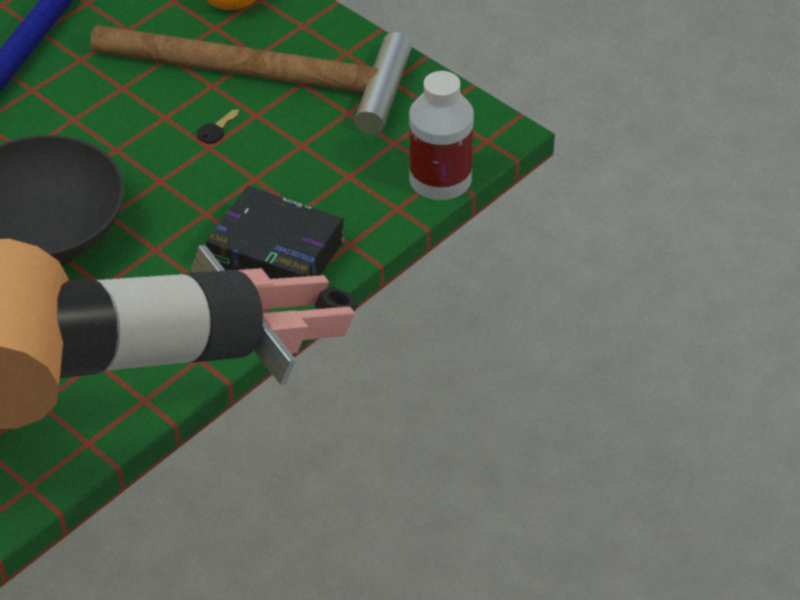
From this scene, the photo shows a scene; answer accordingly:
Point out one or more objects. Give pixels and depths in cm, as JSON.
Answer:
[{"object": "hammer", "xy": [273, 65], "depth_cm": 175.3}, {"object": "bottle", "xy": [440, 139], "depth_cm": 161.5}]

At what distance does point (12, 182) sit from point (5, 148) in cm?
3.0

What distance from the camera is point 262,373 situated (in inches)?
61.42

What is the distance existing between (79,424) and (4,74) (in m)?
0.402

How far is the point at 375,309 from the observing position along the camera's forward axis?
111.97 inches

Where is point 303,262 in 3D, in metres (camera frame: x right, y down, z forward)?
(-0.078, -0.030, 1.579)

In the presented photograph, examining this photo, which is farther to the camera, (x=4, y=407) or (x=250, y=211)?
(x=250, y=211)

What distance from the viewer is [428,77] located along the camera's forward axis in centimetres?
160.9

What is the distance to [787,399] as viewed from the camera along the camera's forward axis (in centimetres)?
272.7

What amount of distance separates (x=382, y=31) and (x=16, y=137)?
35.4 centimetres

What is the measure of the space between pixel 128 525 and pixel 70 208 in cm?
100.7

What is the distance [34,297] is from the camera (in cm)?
124.0

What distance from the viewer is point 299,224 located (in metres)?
1.608

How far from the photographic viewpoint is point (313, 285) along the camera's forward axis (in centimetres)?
143.3

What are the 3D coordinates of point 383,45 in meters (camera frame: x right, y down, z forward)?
(-0.015, -0.232, 1.769)

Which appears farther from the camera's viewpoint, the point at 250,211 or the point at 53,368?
the point at 250,211

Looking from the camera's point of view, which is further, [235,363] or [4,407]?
[235,363]

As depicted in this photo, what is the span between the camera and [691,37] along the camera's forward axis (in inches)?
128.01
